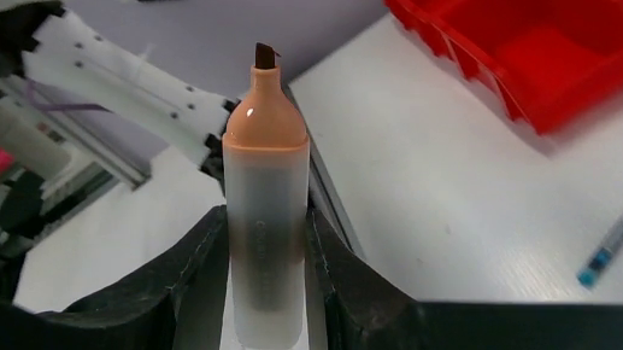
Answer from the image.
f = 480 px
- Teleop here, how wide is the orange marker at (265, 138) so I can set the jaws in cm? Just the number.
= 2.3
- How far does the camera sit from the orange marker at (265, 138) in cm? Just the number.
= 12.3
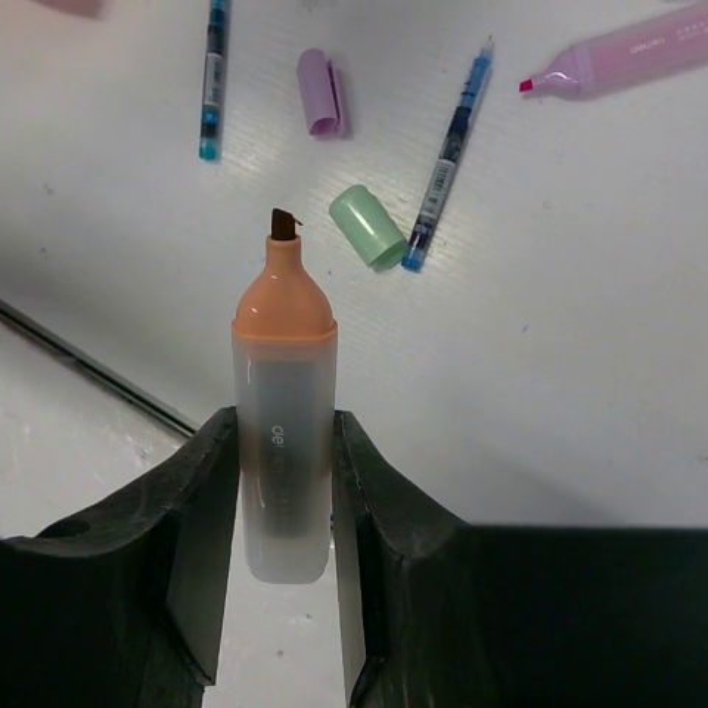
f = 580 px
- Teleop here, how wide is the purple cap at (319, 87) so I can set the jaws in cm? Just the number.
= 2.0
- How far does the camera sit from the orange marker in cm? Just the number.
= 12.4
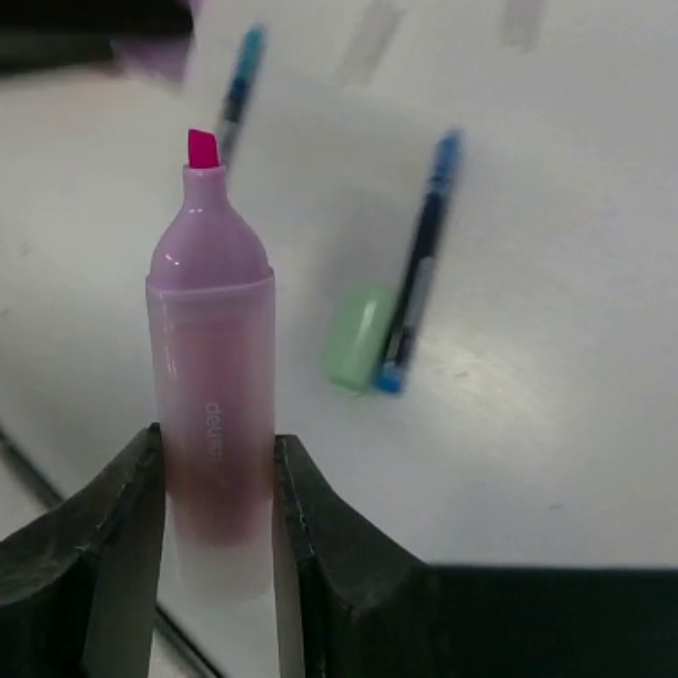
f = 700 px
- Teleop here, how wide is the pink marker so I can set the jaws in cm? Just the number.
= 2.3
- How far does the camera sit from the blue pen at (421, 261) in cm? Just the number.
= 28.8
